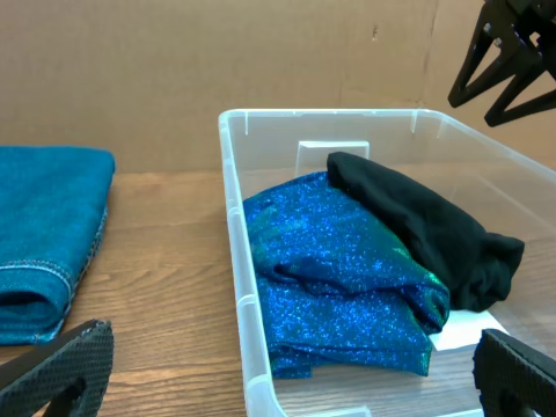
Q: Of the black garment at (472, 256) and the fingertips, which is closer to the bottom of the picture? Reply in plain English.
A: The fingertips are nearer the bottom of the picture than the black garment at (472, 256).
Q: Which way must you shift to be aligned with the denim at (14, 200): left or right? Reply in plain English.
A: From what I can see, left.
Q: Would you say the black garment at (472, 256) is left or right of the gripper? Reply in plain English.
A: Looks like right.
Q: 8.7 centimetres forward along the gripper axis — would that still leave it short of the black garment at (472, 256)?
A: Yes
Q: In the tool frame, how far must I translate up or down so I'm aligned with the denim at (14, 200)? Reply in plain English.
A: Go 8.8 centimetres down.
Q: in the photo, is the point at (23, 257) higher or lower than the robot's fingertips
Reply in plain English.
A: In the photo, the point at (23, 257) appears higher than the robot's fingertips.
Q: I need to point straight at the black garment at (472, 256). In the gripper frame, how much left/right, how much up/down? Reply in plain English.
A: Go 14.5 centimetres right and 9.5 centimetres down.
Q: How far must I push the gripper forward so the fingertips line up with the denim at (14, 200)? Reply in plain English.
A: Roughly 27.5 centimetres ahead of the tips.
